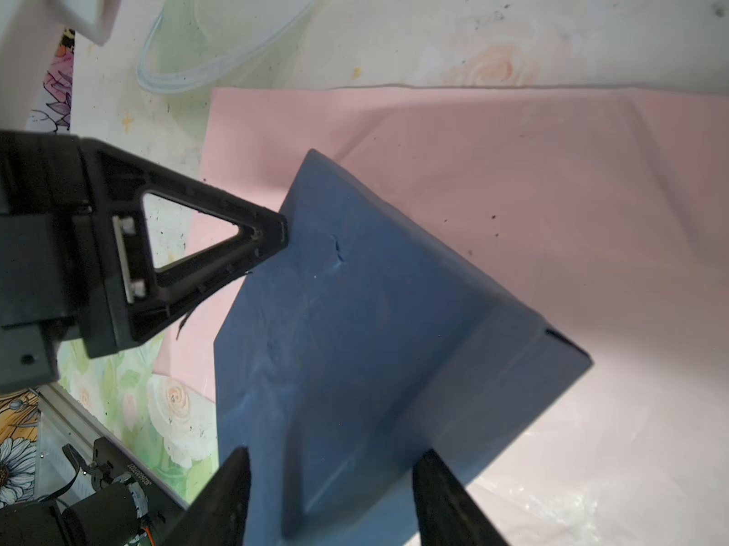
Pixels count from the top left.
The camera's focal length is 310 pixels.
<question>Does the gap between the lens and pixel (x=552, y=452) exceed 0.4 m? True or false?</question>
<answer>False</answer>
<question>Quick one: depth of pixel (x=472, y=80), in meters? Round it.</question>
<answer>About 0.19 m</answer>
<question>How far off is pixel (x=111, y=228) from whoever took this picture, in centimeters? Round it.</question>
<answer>About 9 cm</answer>
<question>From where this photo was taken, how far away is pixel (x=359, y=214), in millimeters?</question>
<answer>About 114 mm</answer>
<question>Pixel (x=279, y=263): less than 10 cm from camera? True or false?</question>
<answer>False</answer>
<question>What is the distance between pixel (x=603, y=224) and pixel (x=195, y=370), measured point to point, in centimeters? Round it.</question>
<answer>About 33 cm</answer>
